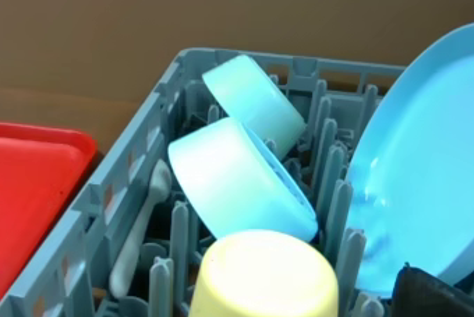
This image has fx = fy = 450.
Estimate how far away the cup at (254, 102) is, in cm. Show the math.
Real size ≈ 10.1 cm
Edge pixels: (221, 64), (292, 145)
Size in pixels = √((292 − 221)² + (145 − 64)²) = 108 px
Depth = focal length × real size / size in pixels = 450 × 10.1 / 108 = 42.1 cm
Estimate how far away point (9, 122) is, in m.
0.59
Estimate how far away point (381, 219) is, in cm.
34.2
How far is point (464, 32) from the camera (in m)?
0.29
